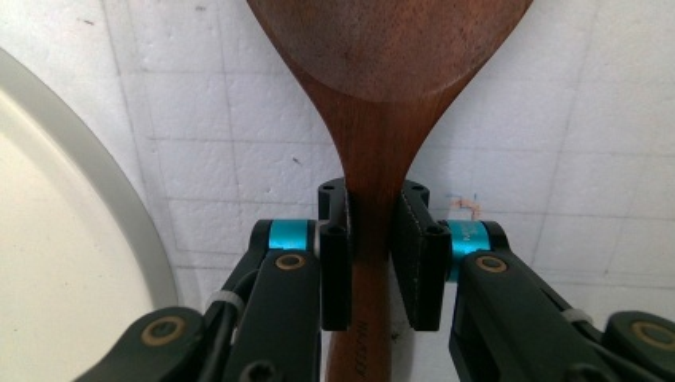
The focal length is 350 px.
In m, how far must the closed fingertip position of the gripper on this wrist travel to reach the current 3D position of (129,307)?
0.088

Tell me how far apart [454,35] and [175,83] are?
0.074 metres

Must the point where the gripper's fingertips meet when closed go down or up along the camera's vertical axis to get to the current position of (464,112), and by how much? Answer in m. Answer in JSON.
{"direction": "up", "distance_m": 0.029}

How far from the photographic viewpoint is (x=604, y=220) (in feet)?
0.345

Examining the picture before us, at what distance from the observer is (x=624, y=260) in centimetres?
11.0

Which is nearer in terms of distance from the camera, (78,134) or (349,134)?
(349,134)

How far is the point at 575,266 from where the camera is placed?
0.112 m

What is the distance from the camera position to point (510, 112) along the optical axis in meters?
0.095

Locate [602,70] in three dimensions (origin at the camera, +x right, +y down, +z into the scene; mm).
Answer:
(69, -31, 89)

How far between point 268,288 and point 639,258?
0.391 ft

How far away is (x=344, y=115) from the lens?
7.8 cm

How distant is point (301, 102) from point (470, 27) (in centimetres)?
4.7

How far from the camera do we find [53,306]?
12.1 centimetres

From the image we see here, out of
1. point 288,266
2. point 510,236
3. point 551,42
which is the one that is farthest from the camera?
point 510,236

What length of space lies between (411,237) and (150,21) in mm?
87

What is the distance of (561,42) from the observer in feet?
0.286

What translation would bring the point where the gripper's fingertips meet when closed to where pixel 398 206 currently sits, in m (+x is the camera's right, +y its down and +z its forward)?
(0.005, -0.004, -0.030)

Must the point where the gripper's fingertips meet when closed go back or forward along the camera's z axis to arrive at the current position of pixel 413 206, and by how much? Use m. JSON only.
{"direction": "back", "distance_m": 0.035}

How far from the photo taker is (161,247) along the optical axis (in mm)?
119

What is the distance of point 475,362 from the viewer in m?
0.065

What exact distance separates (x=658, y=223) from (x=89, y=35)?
0.570ft

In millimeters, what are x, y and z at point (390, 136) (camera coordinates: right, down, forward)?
(12, -12, 78)

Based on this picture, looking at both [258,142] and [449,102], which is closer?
[449,102]

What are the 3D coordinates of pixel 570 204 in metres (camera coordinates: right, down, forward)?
(0.071, 0.004, 0.104)

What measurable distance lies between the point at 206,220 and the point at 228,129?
0.032 metres

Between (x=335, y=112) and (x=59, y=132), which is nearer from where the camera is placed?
(x=335, y=112)

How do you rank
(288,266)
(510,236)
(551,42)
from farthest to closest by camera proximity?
(510,236) > (551,42) > (288,266)
